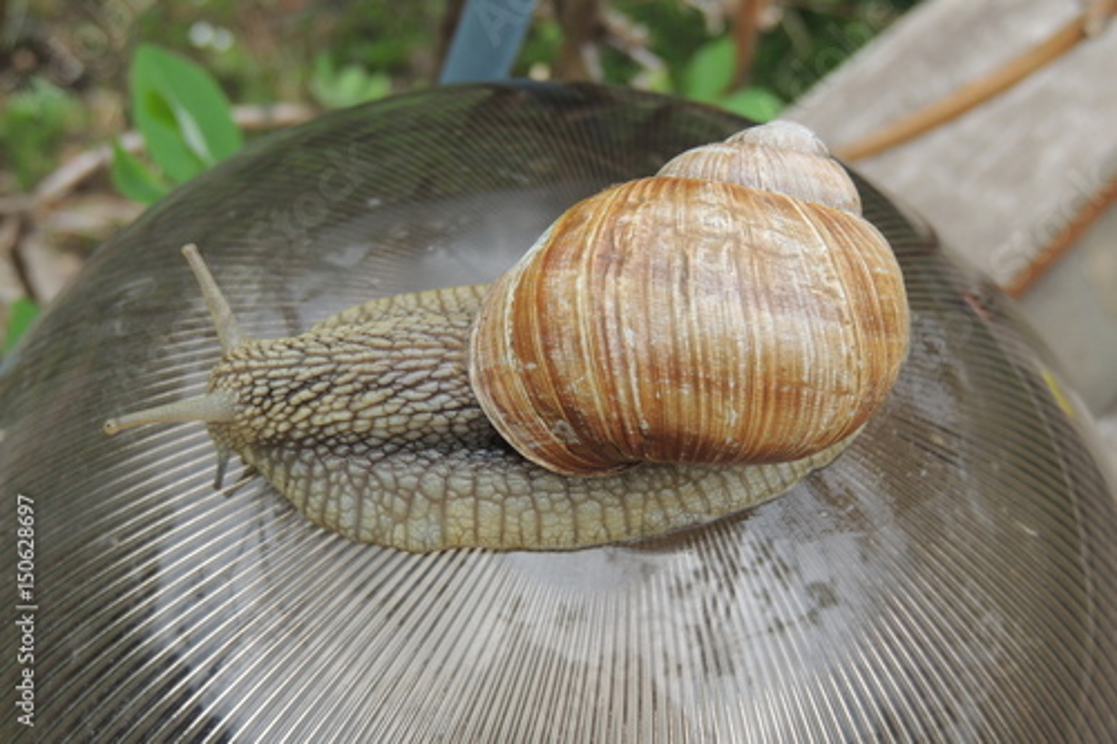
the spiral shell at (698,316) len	4.0 centimetres
